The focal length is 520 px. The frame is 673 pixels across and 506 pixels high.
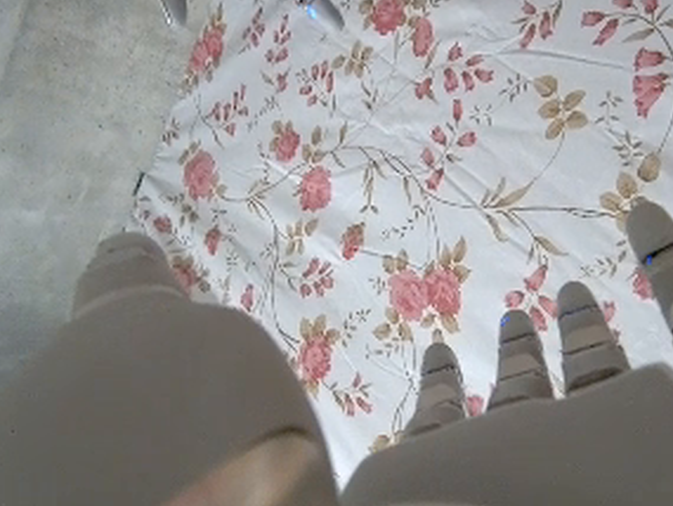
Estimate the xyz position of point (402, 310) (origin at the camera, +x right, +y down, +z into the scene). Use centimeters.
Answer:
(7.6, 6.0, 57.7)

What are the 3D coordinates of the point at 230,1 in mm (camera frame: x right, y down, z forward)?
(-164, -372, 896)

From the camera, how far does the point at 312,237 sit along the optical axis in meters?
0.693

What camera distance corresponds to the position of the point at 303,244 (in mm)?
703

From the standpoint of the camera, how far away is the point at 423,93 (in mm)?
595

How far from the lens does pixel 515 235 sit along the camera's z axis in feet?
1.624

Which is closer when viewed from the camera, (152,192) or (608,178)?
(608,178)

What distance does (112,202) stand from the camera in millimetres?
1207

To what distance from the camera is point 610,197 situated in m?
0.439

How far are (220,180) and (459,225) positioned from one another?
1.464ft

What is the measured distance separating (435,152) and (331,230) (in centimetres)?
16.8

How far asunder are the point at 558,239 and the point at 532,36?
0.628 feet

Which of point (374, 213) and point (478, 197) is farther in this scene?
point (374, 213)

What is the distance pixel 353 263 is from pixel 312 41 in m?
0.302

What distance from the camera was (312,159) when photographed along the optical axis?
0.714 m

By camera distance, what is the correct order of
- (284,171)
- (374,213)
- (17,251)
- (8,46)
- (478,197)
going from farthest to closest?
1. (17,251)
2. (8,46)
3. (284,171)
4. (374,213)
5. (478,197)

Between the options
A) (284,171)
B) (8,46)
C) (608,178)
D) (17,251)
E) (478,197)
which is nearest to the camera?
(608,178)

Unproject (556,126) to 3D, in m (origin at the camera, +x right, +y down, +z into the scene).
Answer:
(0.210, -0.110, 0.481)

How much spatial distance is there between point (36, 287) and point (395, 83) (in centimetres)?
97.5

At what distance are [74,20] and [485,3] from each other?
723 mm

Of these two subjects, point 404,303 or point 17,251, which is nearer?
point 404,303

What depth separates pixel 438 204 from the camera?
0.562m

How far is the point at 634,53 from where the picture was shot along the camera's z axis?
44.0 cm
